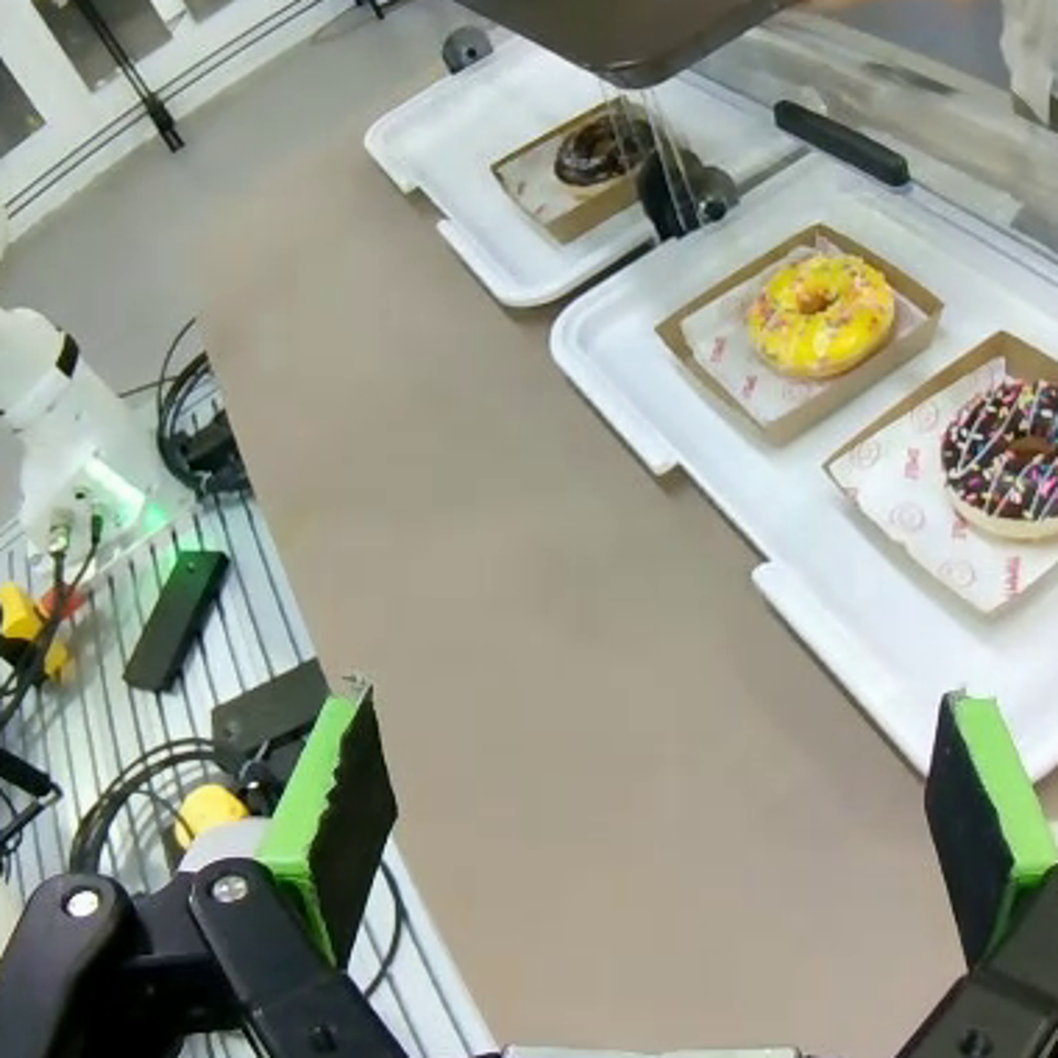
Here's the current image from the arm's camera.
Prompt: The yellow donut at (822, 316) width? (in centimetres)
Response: In reality, the yellow donut at (822, 316) is 9.0 cm wide.

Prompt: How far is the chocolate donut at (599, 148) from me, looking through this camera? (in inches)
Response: The range from the camera to the chocolate donut at (599, 148) is 33.1 in.

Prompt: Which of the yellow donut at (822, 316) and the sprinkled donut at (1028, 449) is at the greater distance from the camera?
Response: Comparing how far the yellow donut at (822, 316) and the sprinkled donut at (1028, 449) are from the camera, the farther is the yellow donut.

